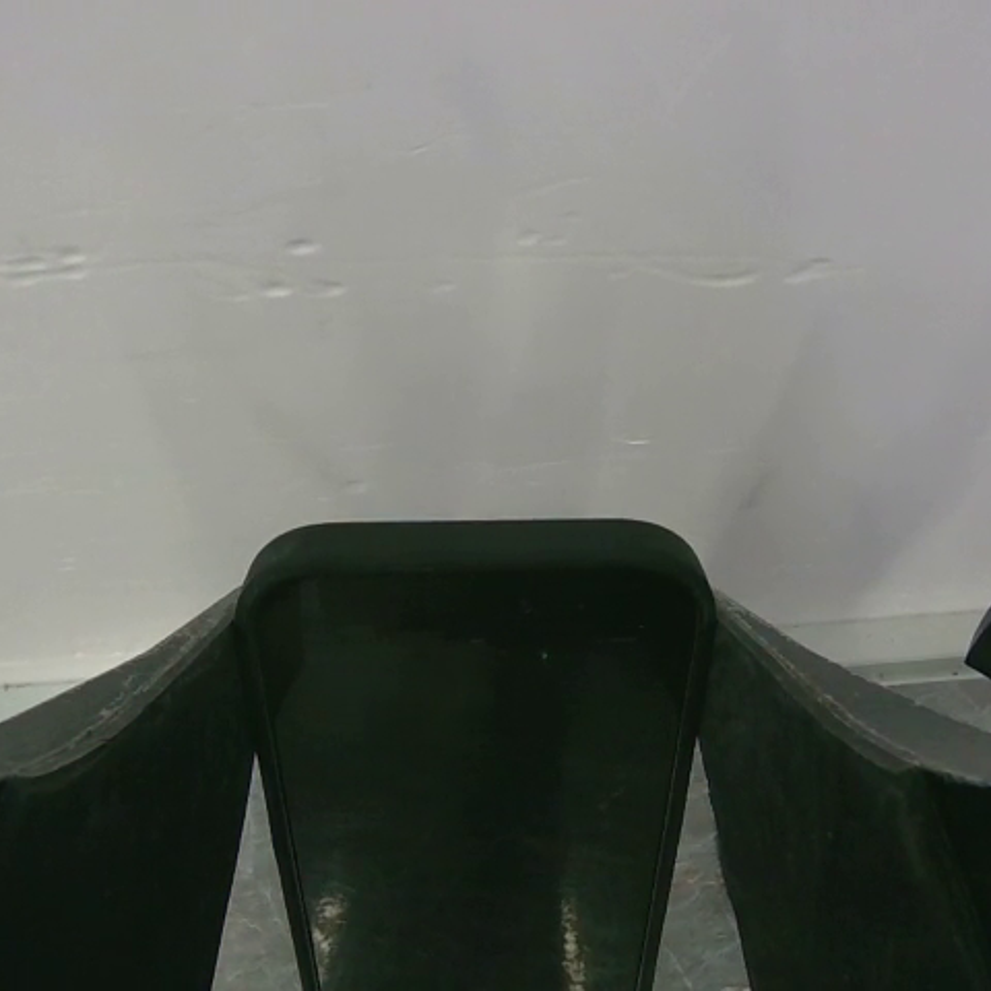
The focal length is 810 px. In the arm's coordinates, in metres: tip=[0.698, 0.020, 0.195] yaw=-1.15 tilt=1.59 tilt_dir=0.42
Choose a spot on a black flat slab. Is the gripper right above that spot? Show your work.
Black flat slab: pixel (477, 785)
Going straight down, the gripper lands at: (481, 609)
Offset right in the image ≈ 0.000 m
Offset up in the image ≈ -0.027 m
Image right, in the arm's axes = (cos(yaw), sin(yaw)) = (cos(-1.15), sin(-1.15)) = (0.408, -0.913)
Image up, in the arm's axes = (-sin(yaw), cos(yaw)) = (0.913, 0.408)
Move = offset right × image right + offset up × image up = 0.000 × (0.408, -0.913) + (-0.027) × (0.913, 0.408) = (-0.025, -0.011) m
Target = tip + move = (0.698, 0.020) + (-0.025, -0.011) = (0.673, 0.009) m
Length of the move = √((-0.025)² + (-0.011)²) = 0.027 m
Lined up (within 0.02 m)? 0.027 ≥ 0.02, so no
